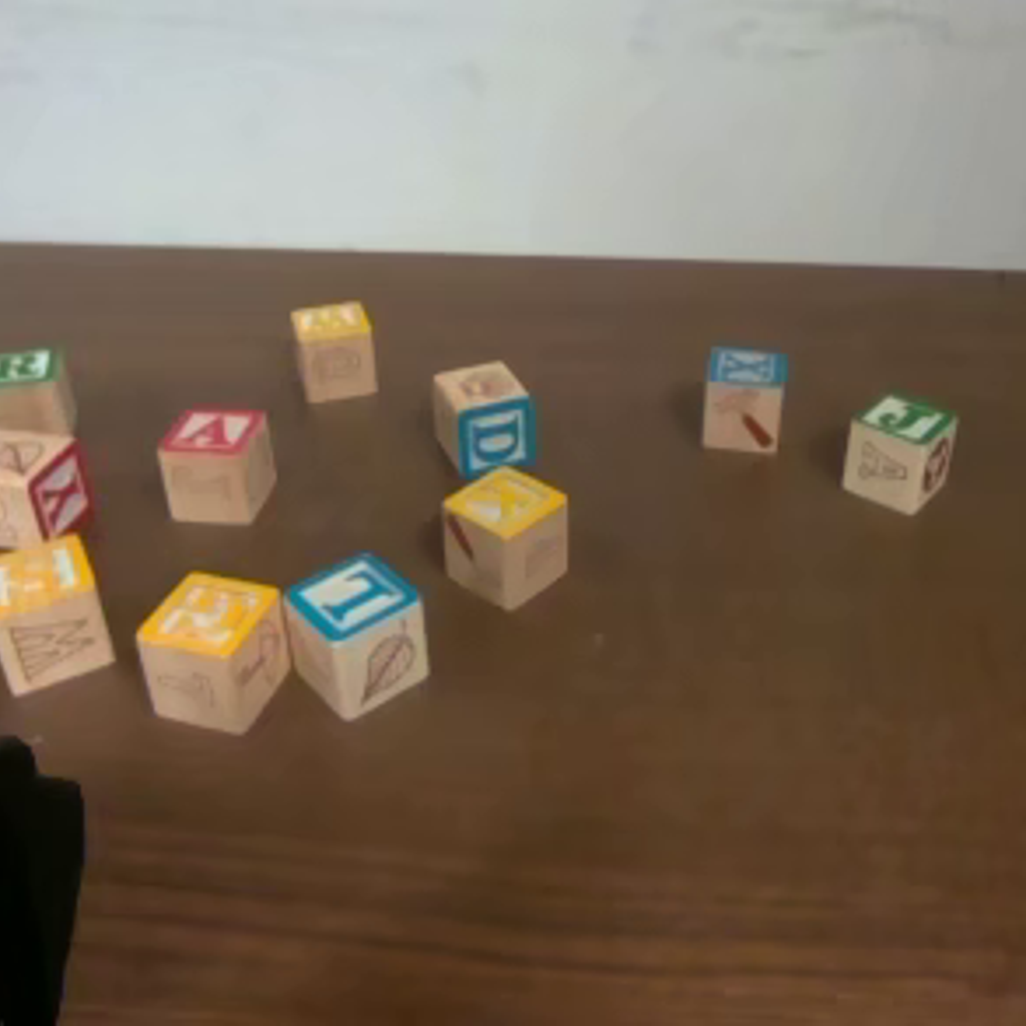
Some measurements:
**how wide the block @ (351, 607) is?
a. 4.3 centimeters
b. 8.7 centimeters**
a. 4.3 centimeters

